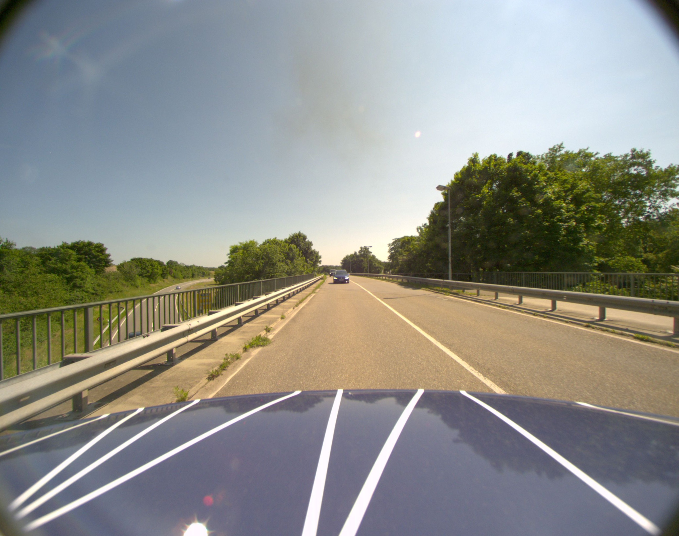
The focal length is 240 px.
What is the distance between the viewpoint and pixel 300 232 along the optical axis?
43.6 m

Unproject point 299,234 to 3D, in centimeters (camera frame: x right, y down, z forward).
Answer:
(-750, -653, 4334)

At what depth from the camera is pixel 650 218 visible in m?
26.0

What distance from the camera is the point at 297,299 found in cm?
1328

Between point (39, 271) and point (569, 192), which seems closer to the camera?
point (569, 192)

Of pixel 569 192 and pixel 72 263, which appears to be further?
pixel 72 263

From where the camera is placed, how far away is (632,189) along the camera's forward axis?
23.5m

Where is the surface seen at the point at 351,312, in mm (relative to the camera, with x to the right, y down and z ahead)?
(428, 1596, 9098)

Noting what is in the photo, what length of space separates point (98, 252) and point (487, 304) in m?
71.0

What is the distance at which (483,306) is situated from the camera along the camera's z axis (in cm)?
936

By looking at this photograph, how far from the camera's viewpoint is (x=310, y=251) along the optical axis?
1685 inches

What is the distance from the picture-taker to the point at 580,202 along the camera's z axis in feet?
62.7

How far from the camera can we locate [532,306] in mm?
8907

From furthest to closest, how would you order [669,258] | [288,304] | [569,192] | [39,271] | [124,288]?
[124,288], [669,258], [39,271], [569,192], [288,304]

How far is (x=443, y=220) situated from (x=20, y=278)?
133 feet

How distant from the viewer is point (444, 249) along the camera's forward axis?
22187mm

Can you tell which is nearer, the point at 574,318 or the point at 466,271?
the point at 574,318

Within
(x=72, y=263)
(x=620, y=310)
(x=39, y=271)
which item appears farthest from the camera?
(x=72, y=263)

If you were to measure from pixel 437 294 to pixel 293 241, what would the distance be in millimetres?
33440

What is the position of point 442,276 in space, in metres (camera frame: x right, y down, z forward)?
(11.54, 0.65, 27.04)

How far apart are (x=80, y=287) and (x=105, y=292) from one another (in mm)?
14184

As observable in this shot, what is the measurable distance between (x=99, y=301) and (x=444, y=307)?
206 ft

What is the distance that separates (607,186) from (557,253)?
58.5 feet
